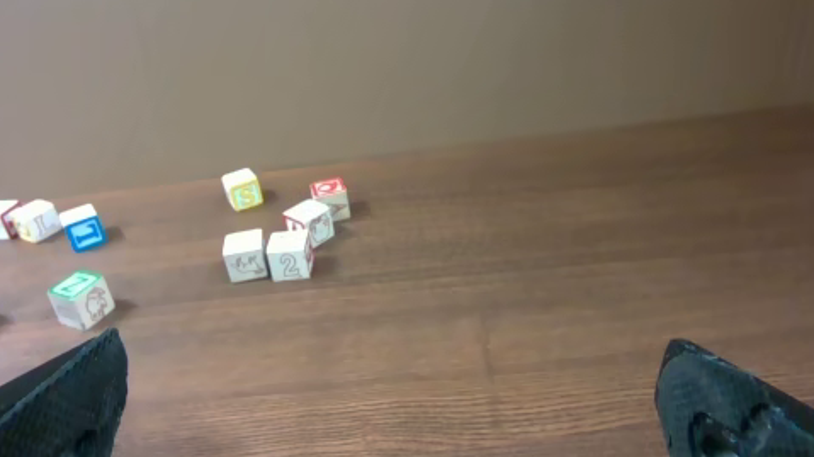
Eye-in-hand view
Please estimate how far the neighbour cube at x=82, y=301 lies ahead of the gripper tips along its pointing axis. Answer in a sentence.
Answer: In the gripper's forward direction, the gap from the tips to the neighbour cube at x=82, y=301 measures 25.5 cm.
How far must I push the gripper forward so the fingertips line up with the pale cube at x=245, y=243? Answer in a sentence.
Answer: In the pointing direction, the distance still to close between the jaws and the pale cube at x=245, y=243 is 30.4 cm.
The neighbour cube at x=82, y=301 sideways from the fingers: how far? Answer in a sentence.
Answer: In the left-right direction, the neighbour cube at x=82, y=301 is displaced from the claw by 23.2 cm to the left.
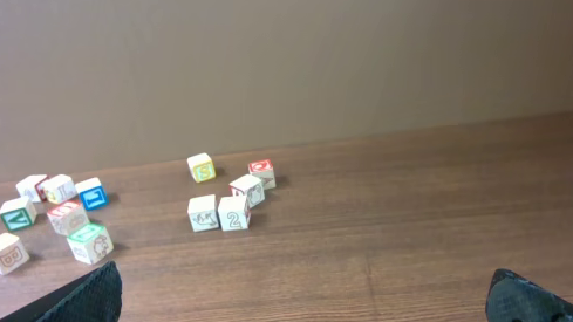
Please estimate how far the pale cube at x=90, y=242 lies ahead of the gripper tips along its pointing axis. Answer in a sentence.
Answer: In the gripper's forward direction, the gap from the tips to the pale cube at x=90, y=242 measures 25.5 cm.
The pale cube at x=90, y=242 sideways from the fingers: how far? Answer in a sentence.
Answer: In the left-right direction, the pale cube at x=90, y=242 is displaced from the claw by 23.2 cm to the left.
